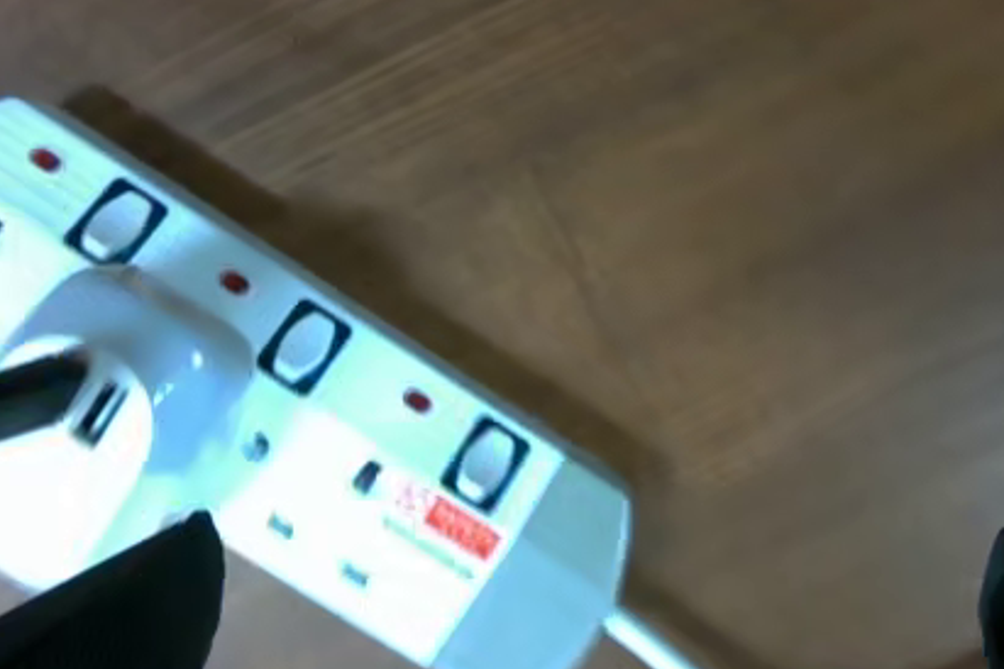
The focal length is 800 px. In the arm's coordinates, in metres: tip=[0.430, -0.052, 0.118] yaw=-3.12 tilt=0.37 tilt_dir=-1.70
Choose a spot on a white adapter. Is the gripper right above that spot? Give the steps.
White adapter: at (98, 386)
Where the gripper would land: (578, 367)
Offset right in the picture ≈ -0.098 m
Offset up in the picture ≈ 0.007 m (measured in the arm's xy plane; from this camera angle, the point appears below the landing spot)
Picture right, in the arm's axes = (cos(yaw), sin(yaw)) = (cos(-3.12), sin(-3.12)) = (-1.000, -0.022)
Picture up, in the arm's axes = (-sin(yaw), cos(yaw)) = (0.022, -1.000)
Move = offset right × picture right + offset up × picture up = -0.098 × (-1.000, -0.022) + 0.007 × (0.022, -1.000) = (0.098, -0.005) m
New position = tip + move = (0.430, -0.052) + (0.098, -0.005) = (0.528, -0.057) m
Length of the move = √(0.098² + (-0.005)²) = 0.098 m
Lined up (within 0.02 m)? 0.098 ≥ 0.02, so no
